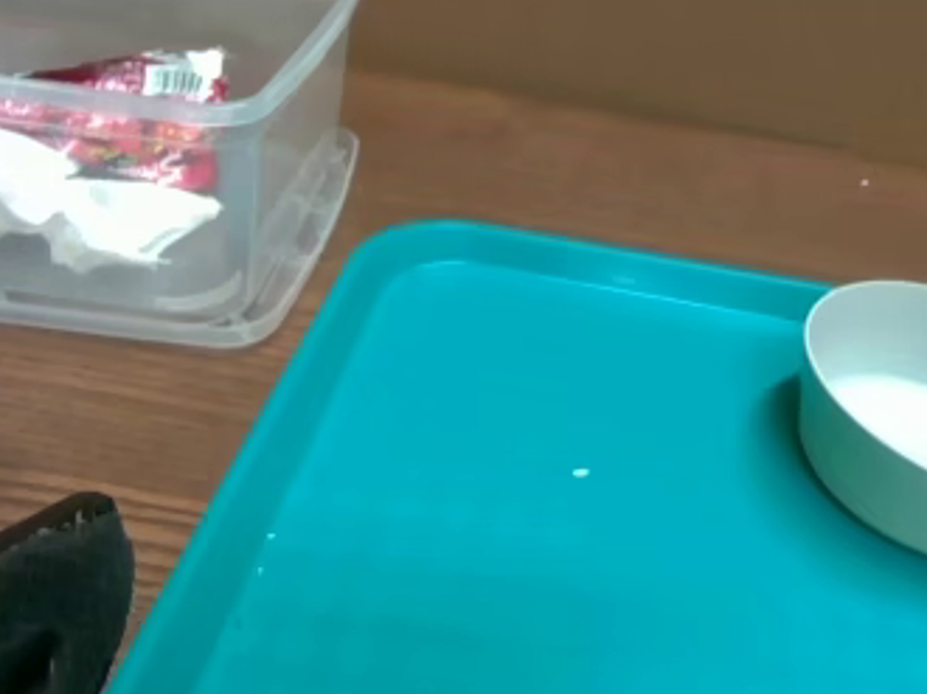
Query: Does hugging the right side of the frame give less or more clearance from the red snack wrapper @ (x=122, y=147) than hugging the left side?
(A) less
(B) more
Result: B
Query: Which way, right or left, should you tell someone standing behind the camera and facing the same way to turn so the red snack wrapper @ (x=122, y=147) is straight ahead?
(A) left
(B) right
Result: A
